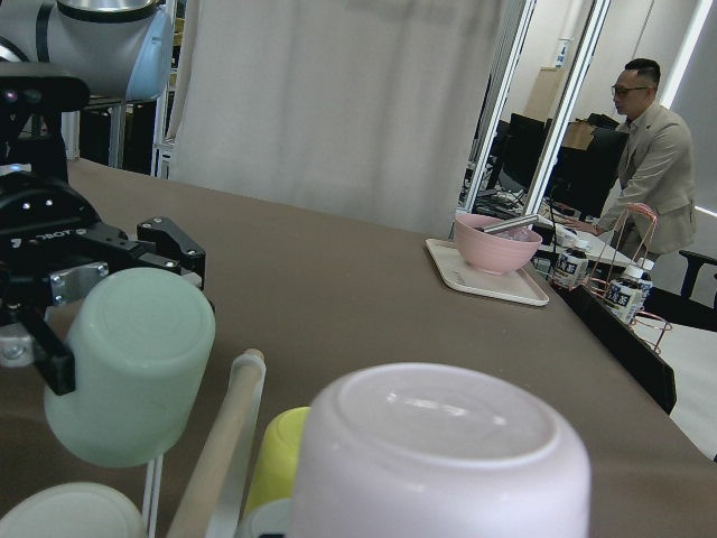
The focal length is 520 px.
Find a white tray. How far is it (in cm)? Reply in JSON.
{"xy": [513, 286], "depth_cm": 110.1}
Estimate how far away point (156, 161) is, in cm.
191.9
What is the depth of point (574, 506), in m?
0.09
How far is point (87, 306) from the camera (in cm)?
24.4
